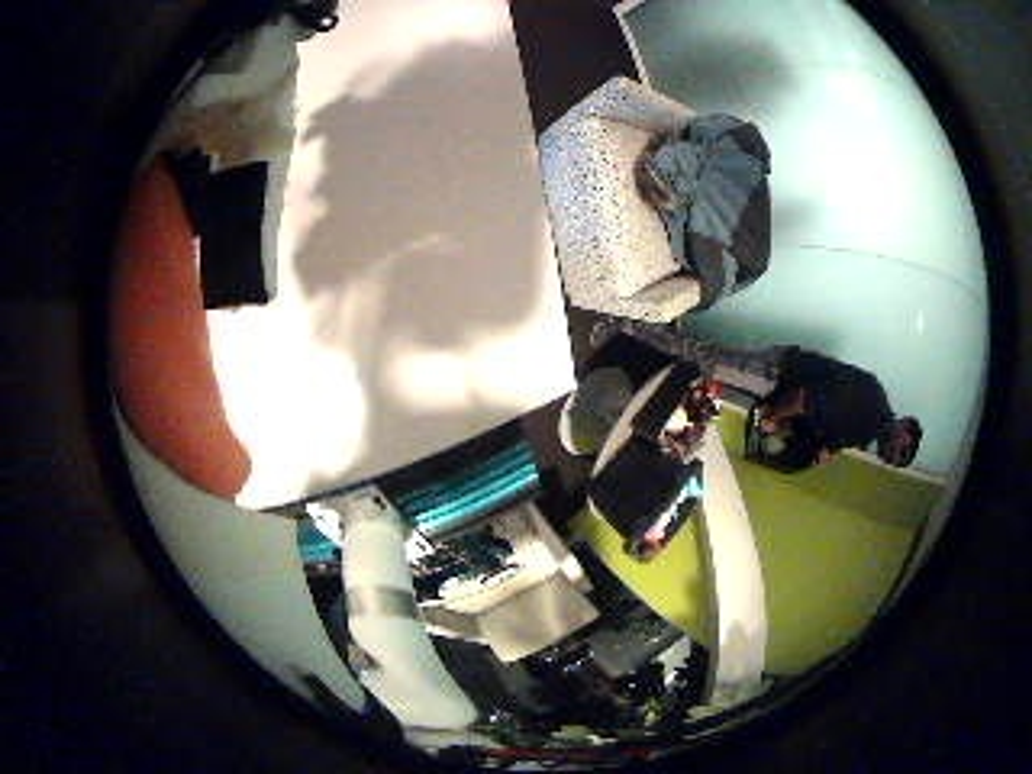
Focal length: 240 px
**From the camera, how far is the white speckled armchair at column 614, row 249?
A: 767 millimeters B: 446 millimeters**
A

